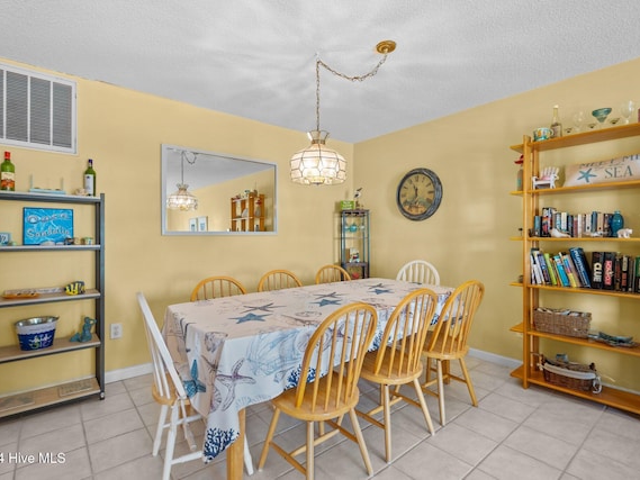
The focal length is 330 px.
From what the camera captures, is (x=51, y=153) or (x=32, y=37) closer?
(x=32, y=37)

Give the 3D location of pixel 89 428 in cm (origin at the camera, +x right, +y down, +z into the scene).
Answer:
(-144, 118, 209)

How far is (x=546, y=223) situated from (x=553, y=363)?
1.07 metres

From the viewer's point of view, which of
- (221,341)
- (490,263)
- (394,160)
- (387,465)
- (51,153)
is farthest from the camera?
(394,160)

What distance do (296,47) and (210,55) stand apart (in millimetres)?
601

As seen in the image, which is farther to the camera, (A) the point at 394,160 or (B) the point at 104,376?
(A) the point at 394,160

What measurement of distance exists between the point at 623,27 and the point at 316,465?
3.10 meters

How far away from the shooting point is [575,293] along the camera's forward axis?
104 inches

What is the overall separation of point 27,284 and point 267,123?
2.50 m

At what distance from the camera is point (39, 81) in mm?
2448

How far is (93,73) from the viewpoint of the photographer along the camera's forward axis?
253cm

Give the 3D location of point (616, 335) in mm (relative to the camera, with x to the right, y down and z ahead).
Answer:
(2187, 704, 2426)

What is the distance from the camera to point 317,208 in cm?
410

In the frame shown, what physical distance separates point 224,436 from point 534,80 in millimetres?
3269

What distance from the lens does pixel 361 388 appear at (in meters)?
2.62

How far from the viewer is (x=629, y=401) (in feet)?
7.25

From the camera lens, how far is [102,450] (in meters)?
1.88

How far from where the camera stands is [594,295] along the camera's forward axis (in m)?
2.52

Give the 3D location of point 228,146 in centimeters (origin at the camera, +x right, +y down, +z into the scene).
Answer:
(-92, -95, 337)

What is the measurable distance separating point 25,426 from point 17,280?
38.2 inches

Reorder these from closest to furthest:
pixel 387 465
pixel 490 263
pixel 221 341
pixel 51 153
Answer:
pixel 221 341 < pixel 387 465 < pixel 51 153 < pixel 490 263

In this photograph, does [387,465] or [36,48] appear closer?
[387,465]

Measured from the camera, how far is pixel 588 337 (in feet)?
7.80
